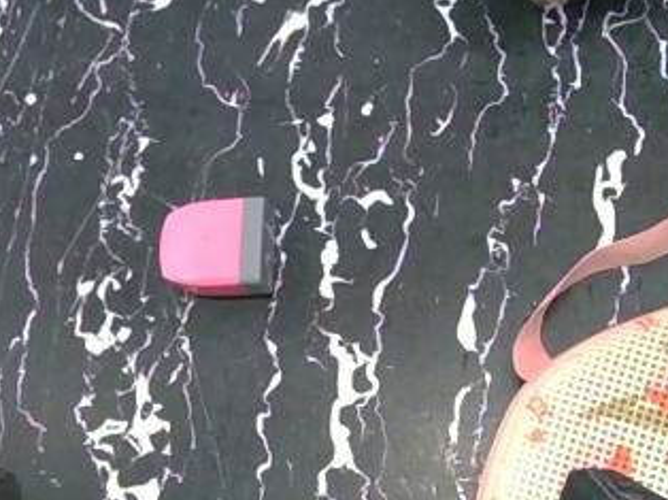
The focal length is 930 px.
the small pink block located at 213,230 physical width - 5.6cm
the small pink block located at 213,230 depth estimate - 43.3cm
